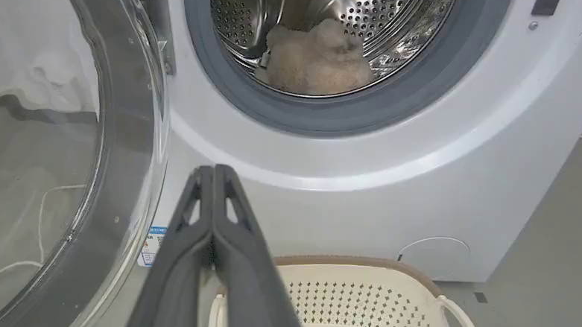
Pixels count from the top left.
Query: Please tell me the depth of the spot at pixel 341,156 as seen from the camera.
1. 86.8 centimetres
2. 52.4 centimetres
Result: 2
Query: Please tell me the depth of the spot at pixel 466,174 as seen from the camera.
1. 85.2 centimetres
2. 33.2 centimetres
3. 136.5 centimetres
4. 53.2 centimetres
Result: 4
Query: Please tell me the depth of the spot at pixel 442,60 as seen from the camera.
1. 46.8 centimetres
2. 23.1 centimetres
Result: 1
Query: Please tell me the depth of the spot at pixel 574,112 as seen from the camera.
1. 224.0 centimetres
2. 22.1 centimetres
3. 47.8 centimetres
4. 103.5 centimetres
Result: 3
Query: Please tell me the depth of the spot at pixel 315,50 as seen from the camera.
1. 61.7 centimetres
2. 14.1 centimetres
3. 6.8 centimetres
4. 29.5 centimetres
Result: 1
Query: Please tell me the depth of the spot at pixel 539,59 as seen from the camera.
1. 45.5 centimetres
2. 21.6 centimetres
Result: 1
